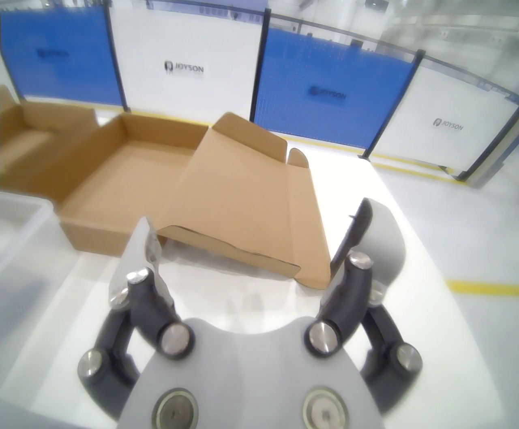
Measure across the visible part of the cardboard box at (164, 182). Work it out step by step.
Physical size ≈ 48.3 cm
Edges: (49, 164), (317, 208)
Apparent size = sqrt((317 - 49)^2 + (208 - 164)^2) = 272 px
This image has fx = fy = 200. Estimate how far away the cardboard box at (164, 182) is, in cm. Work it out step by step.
Depth = focal length * physical size / apparent size = 200 * 48.3 / 272 = 35.5 cm
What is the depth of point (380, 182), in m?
0.521
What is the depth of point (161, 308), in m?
0.071
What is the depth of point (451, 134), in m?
2.202
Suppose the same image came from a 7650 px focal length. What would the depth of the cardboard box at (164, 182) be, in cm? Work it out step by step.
Depth = focal length * physical size / apparent size = 7650 * 48.3 / 272 = 1358.4 cm
